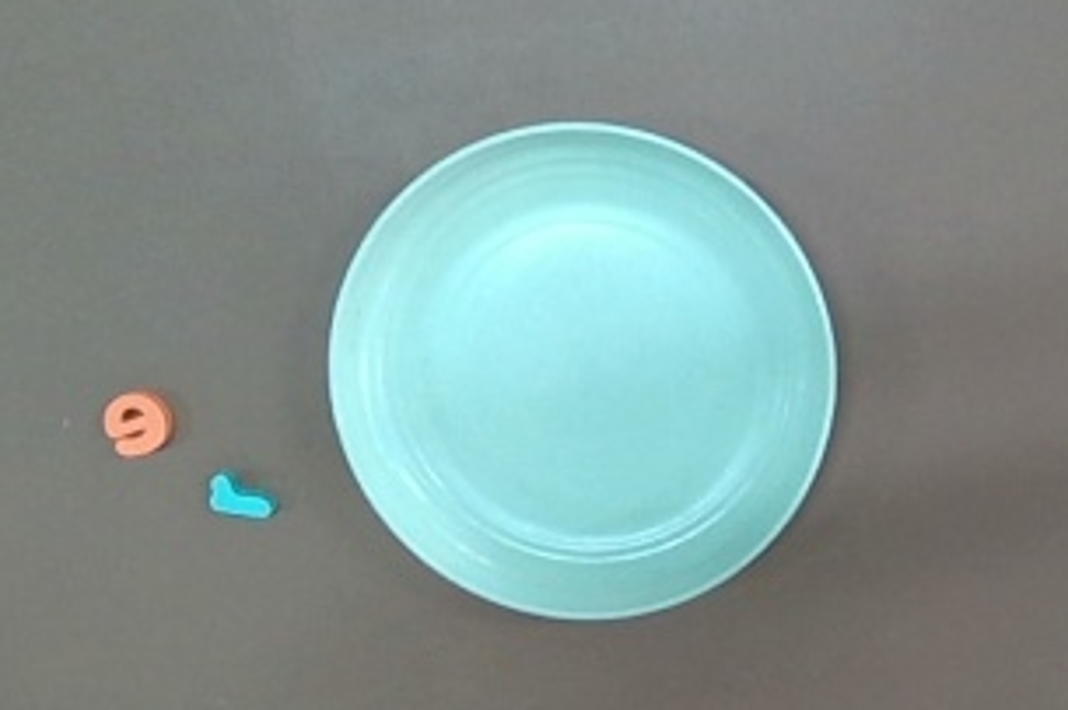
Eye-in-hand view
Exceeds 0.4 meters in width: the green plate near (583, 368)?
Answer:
No
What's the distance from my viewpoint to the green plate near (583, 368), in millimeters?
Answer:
It's 555 millimeters away.
